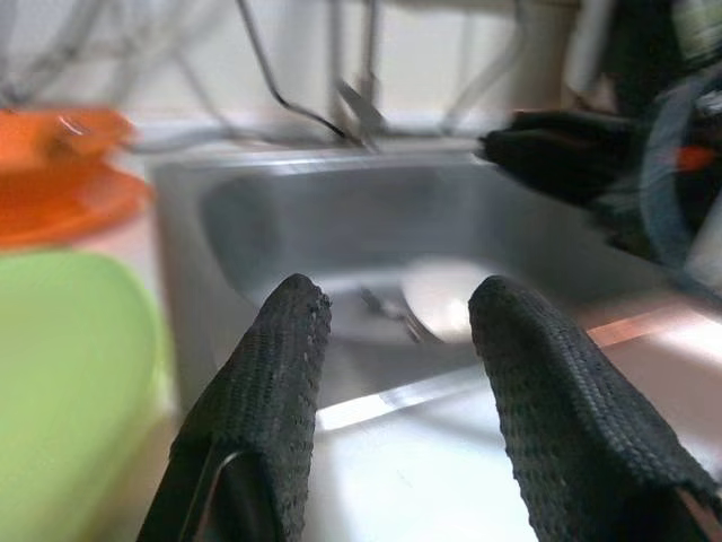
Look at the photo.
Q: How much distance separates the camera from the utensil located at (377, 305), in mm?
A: 582
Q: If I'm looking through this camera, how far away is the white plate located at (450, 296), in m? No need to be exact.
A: 0.61
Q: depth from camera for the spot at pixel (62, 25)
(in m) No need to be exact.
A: 0.44
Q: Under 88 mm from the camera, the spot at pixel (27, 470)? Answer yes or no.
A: no
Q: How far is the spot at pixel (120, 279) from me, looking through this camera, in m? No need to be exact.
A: 0.24
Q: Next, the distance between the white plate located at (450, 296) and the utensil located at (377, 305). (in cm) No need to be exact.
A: 10
